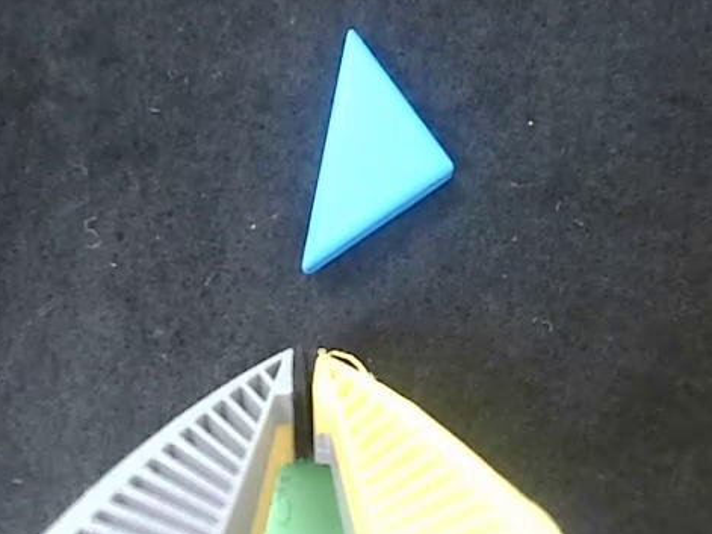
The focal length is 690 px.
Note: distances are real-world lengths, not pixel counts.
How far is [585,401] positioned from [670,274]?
2.8 cm

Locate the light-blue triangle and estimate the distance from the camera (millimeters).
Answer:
(369, 156), 126 millimeters

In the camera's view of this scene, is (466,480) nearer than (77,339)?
Yes

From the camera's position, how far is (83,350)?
5.33 inches

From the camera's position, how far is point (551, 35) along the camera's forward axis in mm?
135

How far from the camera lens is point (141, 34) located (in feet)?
0.459

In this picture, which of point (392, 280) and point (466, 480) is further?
point (392, 280)

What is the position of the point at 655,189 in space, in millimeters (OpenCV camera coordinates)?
(56, -14, 131)

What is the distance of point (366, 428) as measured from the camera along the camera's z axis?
108 millimetres

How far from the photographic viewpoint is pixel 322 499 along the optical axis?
126 mm

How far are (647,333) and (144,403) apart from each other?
9.7 centimetres

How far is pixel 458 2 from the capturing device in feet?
0.447

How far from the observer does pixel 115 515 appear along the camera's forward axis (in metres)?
0.088

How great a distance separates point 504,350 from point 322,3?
7.7 centimetres

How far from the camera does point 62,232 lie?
13.8 cm

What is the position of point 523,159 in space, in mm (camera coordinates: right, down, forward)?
(32, -21, 133)

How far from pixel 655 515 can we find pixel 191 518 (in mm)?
86
